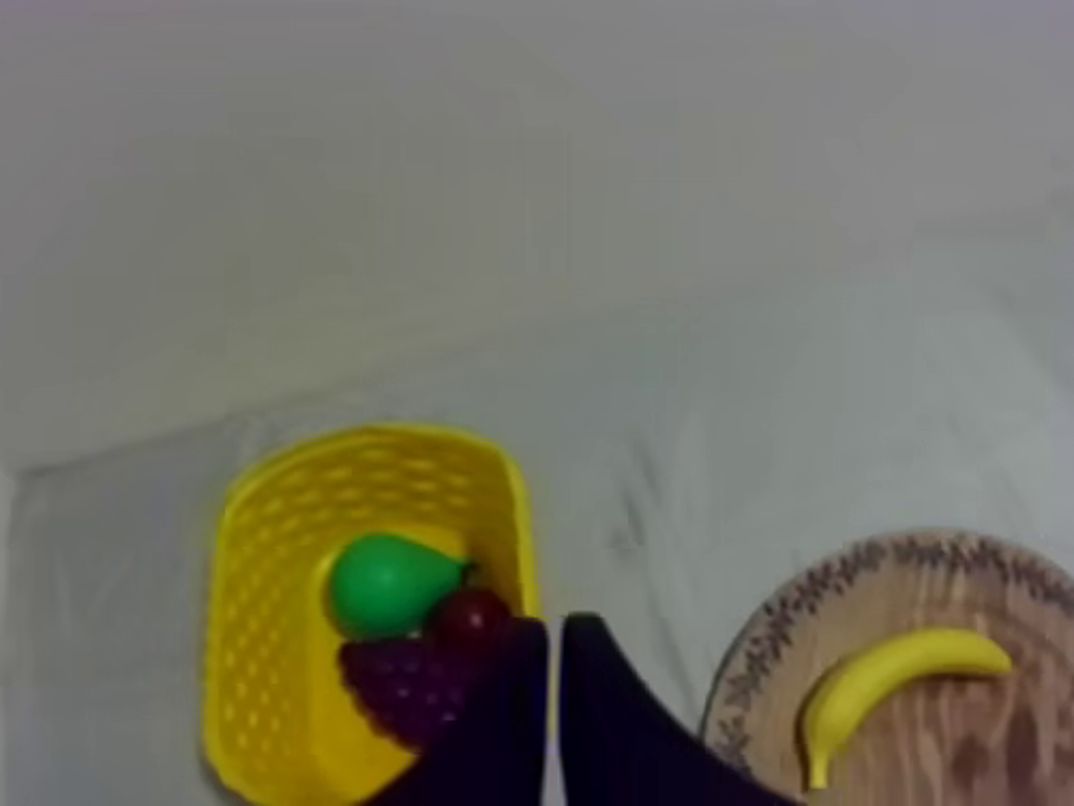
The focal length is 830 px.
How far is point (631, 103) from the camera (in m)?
0.53
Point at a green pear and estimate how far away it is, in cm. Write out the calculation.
Position in the image: (386, 581)
Endpoints: (329, 587), (457, 587)
Apparent size = 457 - 329 = 128 px
True size: about 8.2 cm
Depth = focal length * true size / apparent size = 830 * 8.2 / 128 = 53.2 cm
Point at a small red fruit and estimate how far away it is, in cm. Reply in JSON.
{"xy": [474, 620], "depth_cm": 49.2}
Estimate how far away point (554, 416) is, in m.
0.63
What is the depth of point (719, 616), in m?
0.53
